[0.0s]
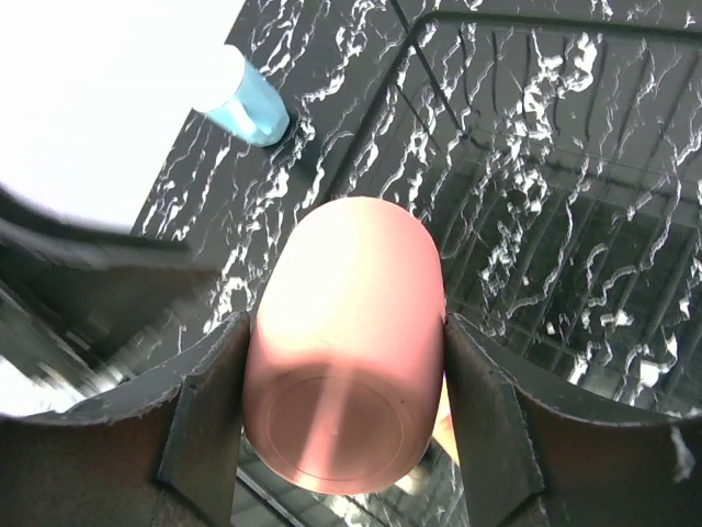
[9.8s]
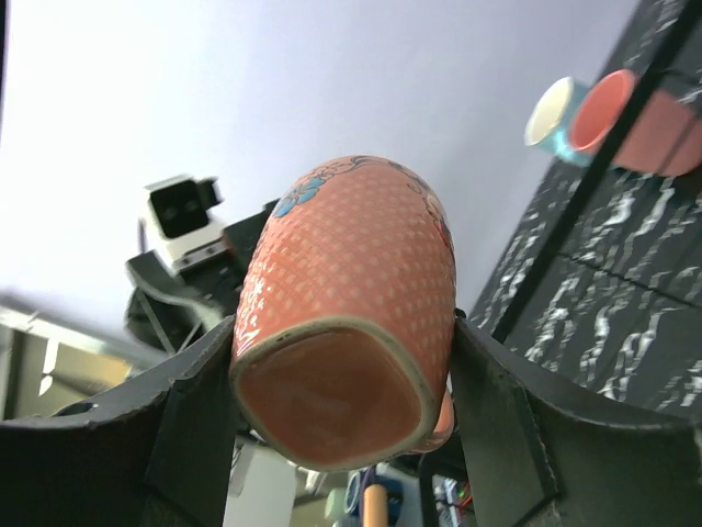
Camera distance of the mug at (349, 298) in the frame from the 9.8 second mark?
Approx. 0.104 m
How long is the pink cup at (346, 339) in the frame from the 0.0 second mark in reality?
Approx. 0.107 m
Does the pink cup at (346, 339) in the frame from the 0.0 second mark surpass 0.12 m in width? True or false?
False
